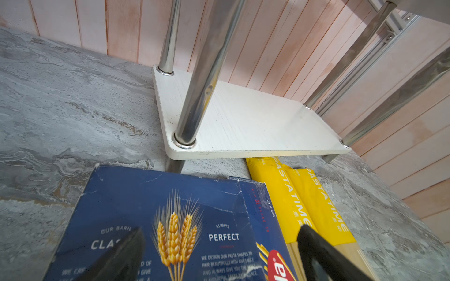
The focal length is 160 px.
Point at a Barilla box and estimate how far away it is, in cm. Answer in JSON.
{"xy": [208, 224], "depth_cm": 13.2}
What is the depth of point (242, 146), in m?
0.222
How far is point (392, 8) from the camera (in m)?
0.337
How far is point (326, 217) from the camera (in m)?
0.267
